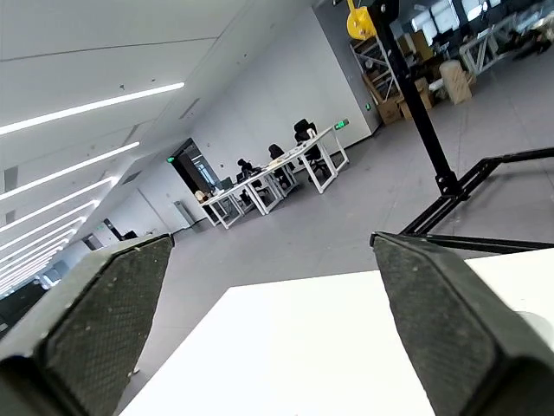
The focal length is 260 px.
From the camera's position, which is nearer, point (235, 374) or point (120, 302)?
point (120, 302)

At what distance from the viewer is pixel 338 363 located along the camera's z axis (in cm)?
37.9

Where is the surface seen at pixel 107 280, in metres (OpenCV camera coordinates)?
(-0.041, 0.014, 0.065)

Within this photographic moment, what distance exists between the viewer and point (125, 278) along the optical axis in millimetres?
71

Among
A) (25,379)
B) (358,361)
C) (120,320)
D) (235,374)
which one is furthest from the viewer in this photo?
(235,374)

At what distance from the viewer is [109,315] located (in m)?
0.064

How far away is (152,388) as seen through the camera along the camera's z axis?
0.611 metres

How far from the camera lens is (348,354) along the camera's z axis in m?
0.383

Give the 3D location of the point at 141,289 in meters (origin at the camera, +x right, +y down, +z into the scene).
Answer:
(-0.040, 0.019, 0.078)

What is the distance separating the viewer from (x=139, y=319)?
77 millimetres

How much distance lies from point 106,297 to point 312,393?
1.253ft

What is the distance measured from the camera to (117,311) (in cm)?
6.7

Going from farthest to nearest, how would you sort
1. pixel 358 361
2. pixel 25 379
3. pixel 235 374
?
pixel 235 374 > pixel 358 361 > pixel 25 379

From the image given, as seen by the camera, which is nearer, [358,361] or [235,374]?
[358,361]

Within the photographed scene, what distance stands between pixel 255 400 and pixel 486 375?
441 mm

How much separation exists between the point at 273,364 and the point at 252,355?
0.067 metres

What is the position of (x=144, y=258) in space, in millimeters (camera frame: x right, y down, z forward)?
(-40, 11, 81)

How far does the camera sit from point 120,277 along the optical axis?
0.069 m

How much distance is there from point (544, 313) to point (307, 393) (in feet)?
0.974

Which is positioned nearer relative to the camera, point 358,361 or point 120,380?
point 120,380

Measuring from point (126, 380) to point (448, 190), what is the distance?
6.714 ft

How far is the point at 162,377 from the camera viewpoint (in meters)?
0.628

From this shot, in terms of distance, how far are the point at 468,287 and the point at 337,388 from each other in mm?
358
